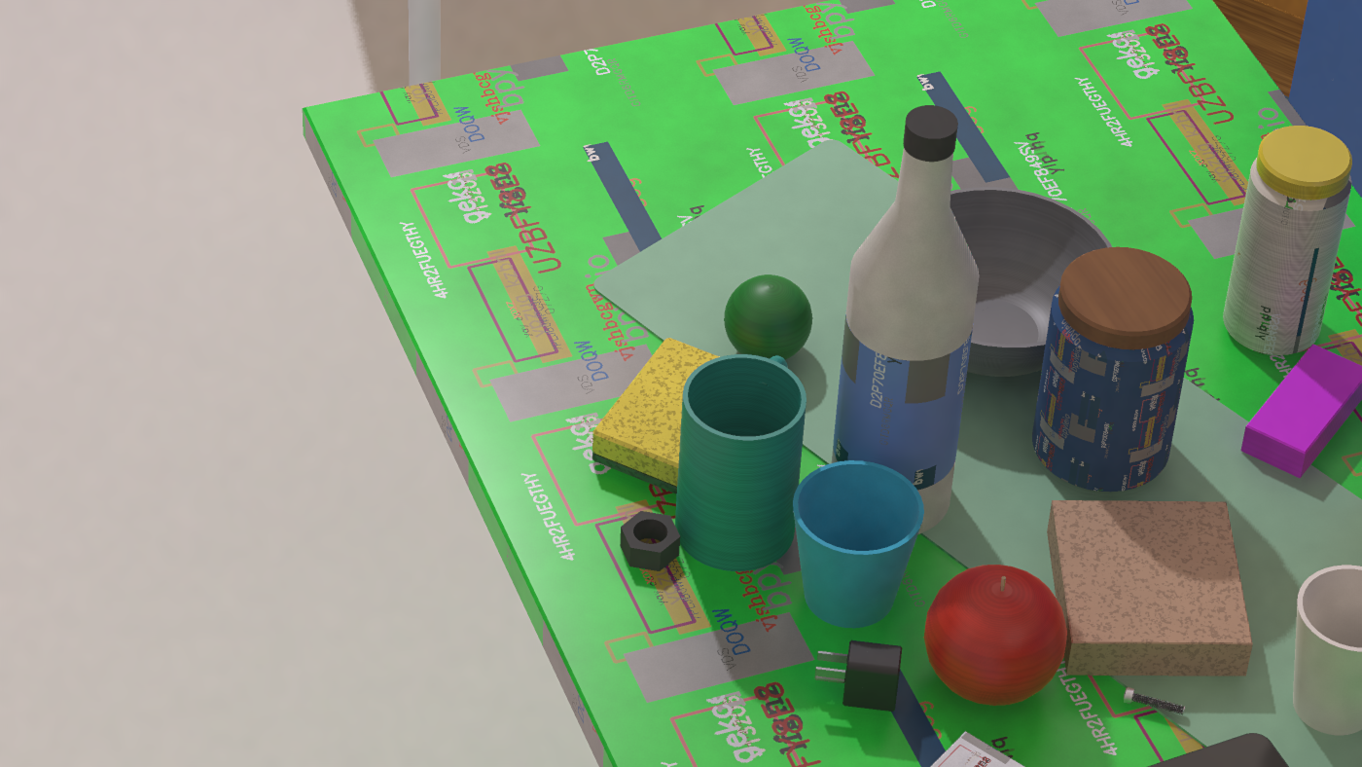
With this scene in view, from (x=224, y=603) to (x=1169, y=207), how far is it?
0.94m

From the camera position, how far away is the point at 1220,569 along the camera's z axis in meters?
2.30

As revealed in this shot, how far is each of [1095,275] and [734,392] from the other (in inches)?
9.13

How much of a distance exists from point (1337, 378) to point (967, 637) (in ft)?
1.22

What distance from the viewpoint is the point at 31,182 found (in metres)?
3.50

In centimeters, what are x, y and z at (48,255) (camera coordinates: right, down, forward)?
(-57.0, -11.5, 343.1)

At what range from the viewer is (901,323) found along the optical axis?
87.58 inches

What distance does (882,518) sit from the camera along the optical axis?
2.30 m

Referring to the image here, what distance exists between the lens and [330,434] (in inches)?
129.19

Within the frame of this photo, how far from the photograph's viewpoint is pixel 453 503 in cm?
322.8

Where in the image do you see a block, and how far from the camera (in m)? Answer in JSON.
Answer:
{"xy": [1305, 411], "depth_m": 2.410}

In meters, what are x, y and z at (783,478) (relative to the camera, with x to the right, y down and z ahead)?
(0.061, 0.057, 2.283)

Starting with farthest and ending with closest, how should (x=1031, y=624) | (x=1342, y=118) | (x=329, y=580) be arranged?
(x=329, y=580)
(x=1342, y=118)
(x=1031, y=624)

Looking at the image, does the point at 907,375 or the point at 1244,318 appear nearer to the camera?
the point at 907,375

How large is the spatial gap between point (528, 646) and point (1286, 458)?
2.933 feet

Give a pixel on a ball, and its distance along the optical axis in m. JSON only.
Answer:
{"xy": [768, 317], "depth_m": 2.416}

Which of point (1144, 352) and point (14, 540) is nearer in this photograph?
point (1144, 352)

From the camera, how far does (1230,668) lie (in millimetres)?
2270

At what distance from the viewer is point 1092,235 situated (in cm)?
247.4
